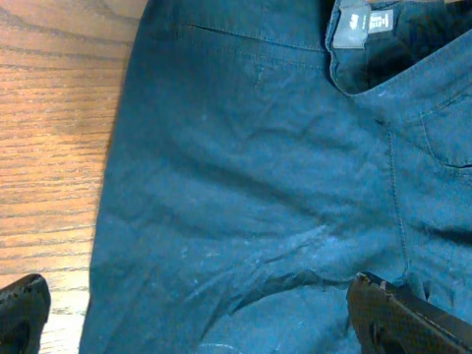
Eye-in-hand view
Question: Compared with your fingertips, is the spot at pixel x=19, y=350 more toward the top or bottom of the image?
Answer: The spot at pixel x=19, y=350 is nearer the bottom of the image than the fingertips.

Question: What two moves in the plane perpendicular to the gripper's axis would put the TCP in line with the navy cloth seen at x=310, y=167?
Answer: Move the gripper 95mm to the right and 42mm down.

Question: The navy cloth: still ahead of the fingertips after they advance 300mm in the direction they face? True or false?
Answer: False.

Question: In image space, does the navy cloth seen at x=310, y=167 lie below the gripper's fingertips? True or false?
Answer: False.

